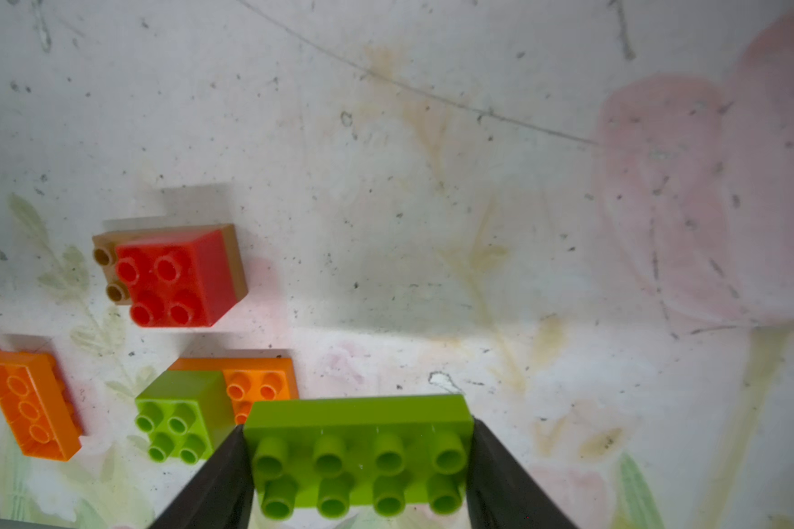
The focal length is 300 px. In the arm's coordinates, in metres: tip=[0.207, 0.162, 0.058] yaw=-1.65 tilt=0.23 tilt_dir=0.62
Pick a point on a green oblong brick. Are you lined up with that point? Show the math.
Green oblong brick: at (357, 463)
Where the gripper would land: (357, 439)
Gap right in the picture ≈ 0.001 m
Gap up in the picture ≈ 0.000 m
Picture right, in the arm's axes = (cos(yaw), sin(yaw)) = (cos(-1.65), sin(-1.65)) = (-0.079, -0.997)
Picture up, in the arm's axes = (-sin(yaw), cos(yaw)) = (0.997, -0.079)
Move = gap right × picture right + gap up × picture up = 0.001 × (-0.079, -0.997) + 0.000 × (0.997, -0.079) = (0.000, -0.001) m
Target = tip + move = (0.207, 0.162) + (0.000, -0.001) = (0.207, 0.161) m
Length of the move = √(0.000² + (-0.001)²) = 0.001 m
Lined up (within 0.02 m)? 0.001 < 0.02, so yes
